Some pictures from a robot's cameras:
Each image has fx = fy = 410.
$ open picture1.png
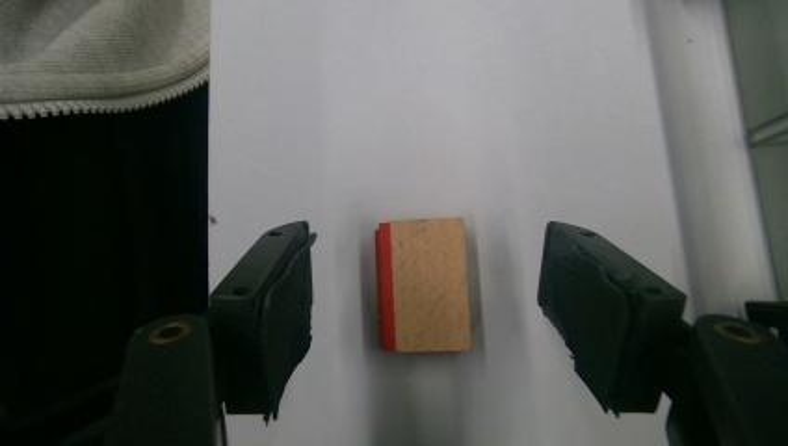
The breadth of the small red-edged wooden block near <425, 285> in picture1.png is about 0.024 m.
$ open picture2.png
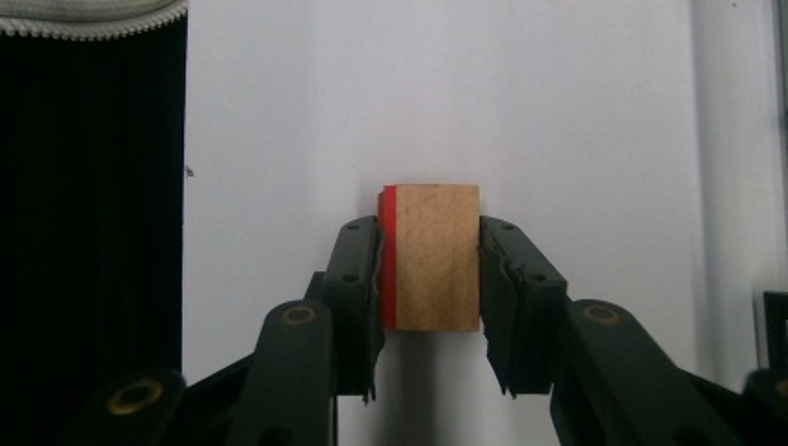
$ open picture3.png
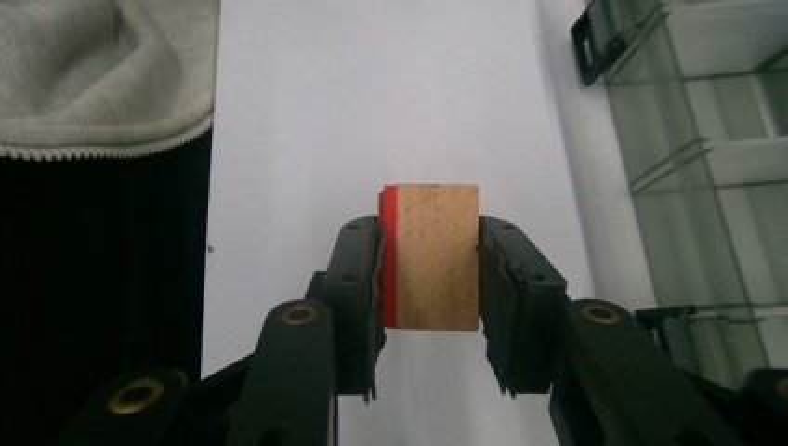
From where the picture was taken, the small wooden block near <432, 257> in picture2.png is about 0.082 m away.
